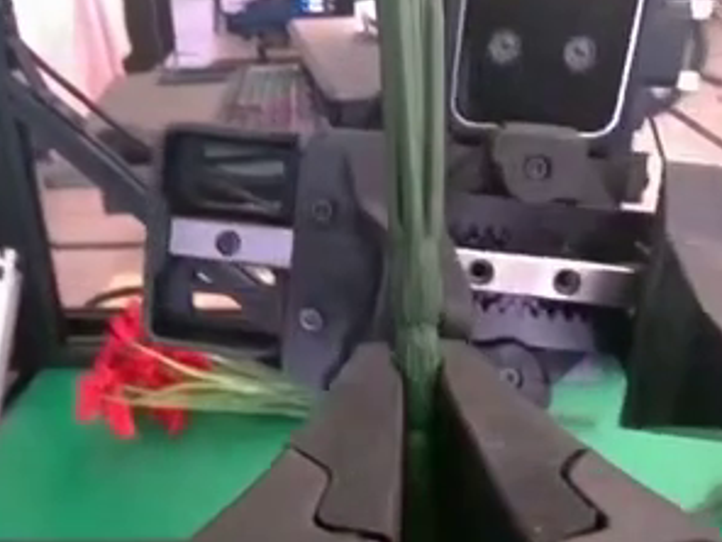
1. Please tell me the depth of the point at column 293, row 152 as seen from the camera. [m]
Roughly 0.194 metres.
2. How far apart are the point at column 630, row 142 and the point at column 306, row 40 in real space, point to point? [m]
Roughly 1.027 metres.
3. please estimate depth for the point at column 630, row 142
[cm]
Roughly 20.3 centimetres.
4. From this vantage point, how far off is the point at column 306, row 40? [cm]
Roughly 117.0 centimetres.
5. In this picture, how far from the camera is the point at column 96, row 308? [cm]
Roughly 67.5 centimetres.
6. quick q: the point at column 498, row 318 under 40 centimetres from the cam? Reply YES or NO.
YES.
